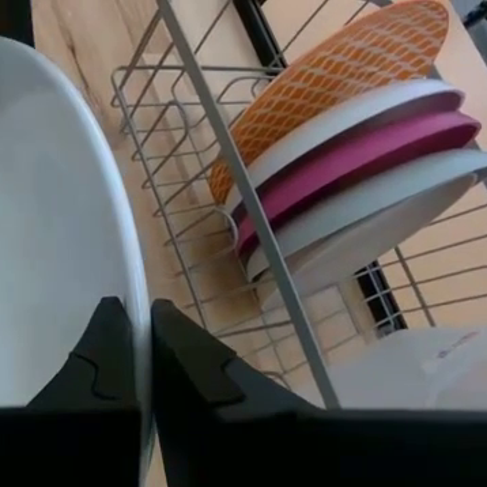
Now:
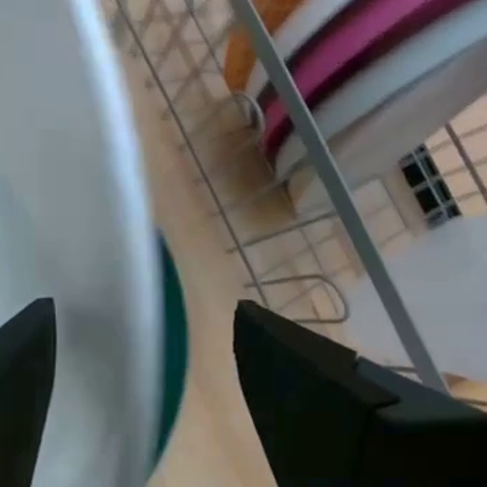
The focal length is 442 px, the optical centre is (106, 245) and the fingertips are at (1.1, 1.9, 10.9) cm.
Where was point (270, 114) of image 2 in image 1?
[242, 228]
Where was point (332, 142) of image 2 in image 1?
[293, 258]
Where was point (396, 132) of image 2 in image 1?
[350, 253]
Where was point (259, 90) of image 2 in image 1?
[234, 207]
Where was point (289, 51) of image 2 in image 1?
[261, 180]
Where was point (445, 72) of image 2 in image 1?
[396, 210]
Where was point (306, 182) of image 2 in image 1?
[271, 290]
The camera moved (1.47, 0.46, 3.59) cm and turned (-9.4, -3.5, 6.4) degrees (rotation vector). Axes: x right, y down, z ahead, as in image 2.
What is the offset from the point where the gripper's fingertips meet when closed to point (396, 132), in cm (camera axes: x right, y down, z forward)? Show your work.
Match in image 1: (350, 253)
Lens distortion: small, but the shift is too small to rely on once the turn is undone
Depth by eye ≈ 27.8 cm
Right of the camera ≈ 18.5 cm
Down from the camera ≈ -7.2 cm
From the fingertips = (right, down, depth) - fingertips = (18.5, -7.2, 27.8) - (1.1, 1.9, 10.9) = (17.4, -9.1, 16.9) cm
Is that point where the fingertips would close? no
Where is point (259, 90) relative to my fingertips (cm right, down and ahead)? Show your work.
Match in image 1: (234, 207)
Lens distortion: small
Without the rotation = (234, 207) rotated by (9.4, 3.5, -6.4) degrees = (259, 114)
Parallax in y = 114 - 90 = 24 px
Pixels from centre = 114 - 245 = -131 px
Depth = (focal length * move down - pixels from centre * move ahead) / parallax = (442 * 0.46 - (-131) * 3.59) / 24 = (203.32 - (-470.29)) / 24 = 673.61 / 24 = 28.1 cm
Right of the camera = (x - centre x) * depth / focal length = (259 - 106) * 28.1 / 442 = 9.7 cm
Down from the camera = (y - centre y) * depth / focal length = (90 - 245) * 28.1 / 442 = -9.9 cm
From the fingertips = (right, down, depth) - fingertips = (9.7, -9.9, 28.1) - (1.1, 1.9, 10.9) = (8.6, -11.8, 17.2) cm
Is that point where the fingertips would close? no
